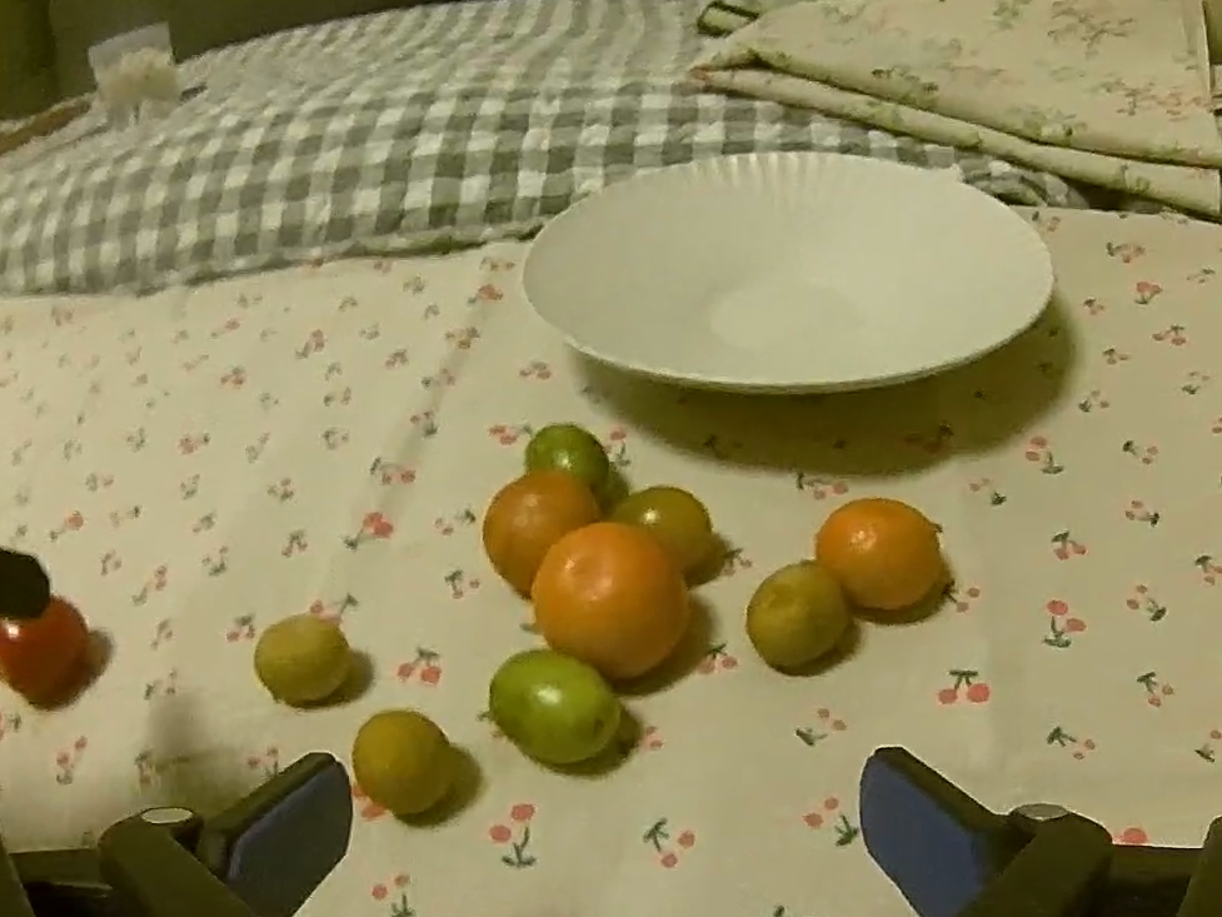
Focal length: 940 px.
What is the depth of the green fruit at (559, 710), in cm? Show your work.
Real size ≈ 2.9 cm
Edge pixels: (519, 751), (598, 672)
Size in pixels = √((598 - 519)² + (751 - 672)²) = 112 px
Distance = focal length × real size / size in pixels = 940 × 2.9 / 112 = 24.3 cm
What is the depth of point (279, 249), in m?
0.491
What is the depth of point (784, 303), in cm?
39.3
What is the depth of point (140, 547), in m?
0.334
